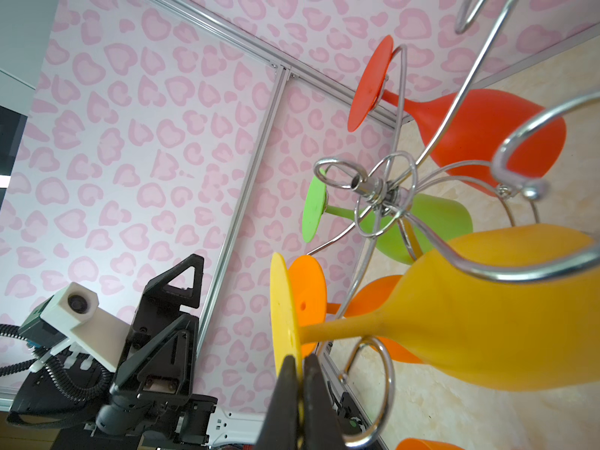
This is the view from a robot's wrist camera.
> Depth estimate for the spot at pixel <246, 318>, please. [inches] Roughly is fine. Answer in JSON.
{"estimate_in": 31}
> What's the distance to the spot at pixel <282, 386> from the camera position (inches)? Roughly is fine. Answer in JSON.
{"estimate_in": 3}
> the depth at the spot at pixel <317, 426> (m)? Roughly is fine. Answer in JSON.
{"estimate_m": 0.06}
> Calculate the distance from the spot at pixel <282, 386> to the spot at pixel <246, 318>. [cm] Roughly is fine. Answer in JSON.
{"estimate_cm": 77}
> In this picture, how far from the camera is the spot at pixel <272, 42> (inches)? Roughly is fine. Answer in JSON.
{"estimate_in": 27}
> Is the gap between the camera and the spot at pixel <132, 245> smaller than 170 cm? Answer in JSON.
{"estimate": true}
